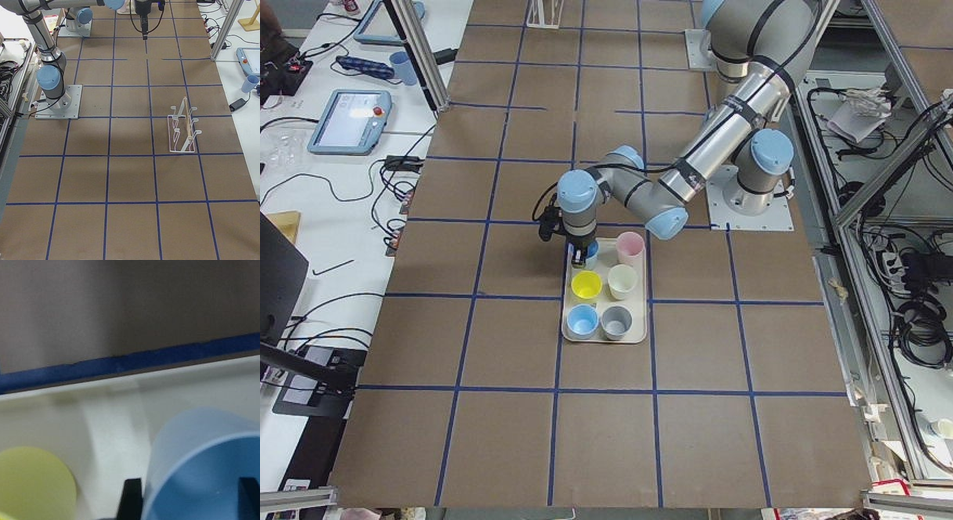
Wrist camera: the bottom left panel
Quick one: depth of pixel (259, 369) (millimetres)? 206 millimetres.
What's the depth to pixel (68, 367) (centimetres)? 21.0 centimetres.
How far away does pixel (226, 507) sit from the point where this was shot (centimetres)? 17.9 centimetres.
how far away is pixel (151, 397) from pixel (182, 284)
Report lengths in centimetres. 6.6 centimetres.
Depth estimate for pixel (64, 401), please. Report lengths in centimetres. 21.1 centimetres.
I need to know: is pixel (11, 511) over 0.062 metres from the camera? Yes.
